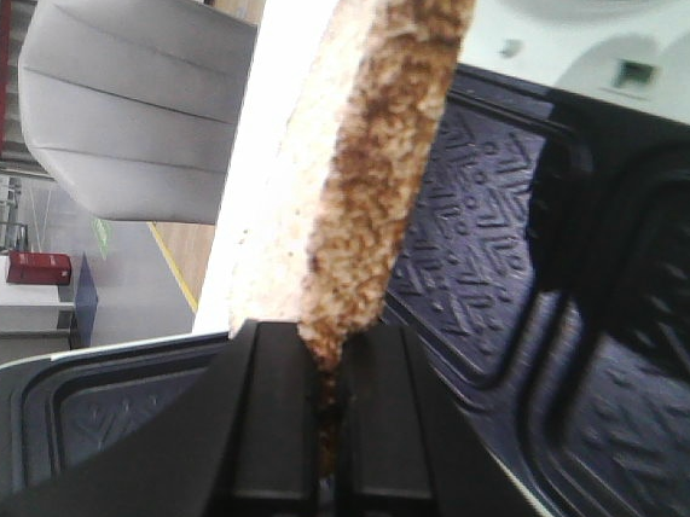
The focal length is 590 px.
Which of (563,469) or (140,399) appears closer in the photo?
(563,469)

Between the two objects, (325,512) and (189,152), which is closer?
(325,512)

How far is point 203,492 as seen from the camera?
6.7 centimetres

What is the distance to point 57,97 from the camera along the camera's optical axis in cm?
119.7

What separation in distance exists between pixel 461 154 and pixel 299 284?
181mm

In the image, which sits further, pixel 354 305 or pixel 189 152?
pixel 189 152

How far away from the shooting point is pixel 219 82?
124.7 cm

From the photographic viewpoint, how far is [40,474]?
8.75 inches

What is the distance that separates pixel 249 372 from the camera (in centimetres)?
9.5

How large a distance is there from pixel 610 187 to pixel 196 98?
1.184 meters

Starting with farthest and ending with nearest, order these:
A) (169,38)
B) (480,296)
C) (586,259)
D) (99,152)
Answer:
(99,152) > (169,38) > (480,296) > (586,259)

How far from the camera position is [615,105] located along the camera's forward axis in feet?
0.669

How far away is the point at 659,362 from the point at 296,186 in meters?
0.138

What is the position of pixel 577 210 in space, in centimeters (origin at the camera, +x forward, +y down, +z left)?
(21.7, -1.7, -8.4)

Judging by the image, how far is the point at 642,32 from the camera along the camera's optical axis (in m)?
0.197

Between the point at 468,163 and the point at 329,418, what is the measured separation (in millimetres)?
182

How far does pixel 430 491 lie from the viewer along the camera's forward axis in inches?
2.96

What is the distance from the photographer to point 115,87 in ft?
3.983

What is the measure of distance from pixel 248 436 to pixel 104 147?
127.7cm

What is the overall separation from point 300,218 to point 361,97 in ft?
0.089

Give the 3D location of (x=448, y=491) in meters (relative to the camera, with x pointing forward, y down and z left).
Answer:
(0.074, 0.028, -0.013)

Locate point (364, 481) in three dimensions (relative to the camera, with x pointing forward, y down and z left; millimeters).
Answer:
(76, 28, -2)

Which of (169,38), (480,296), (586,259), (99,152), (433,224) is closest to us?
(586,259)
